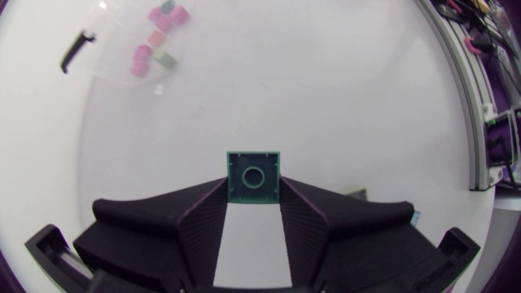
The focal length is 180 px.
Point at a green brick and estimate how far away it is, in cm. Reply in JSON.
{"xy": [254, 177], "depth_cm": 10.7}
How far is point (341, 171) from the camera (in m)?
0.184
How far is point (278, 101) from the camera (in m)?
0.223
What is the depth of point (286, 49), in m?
0.234
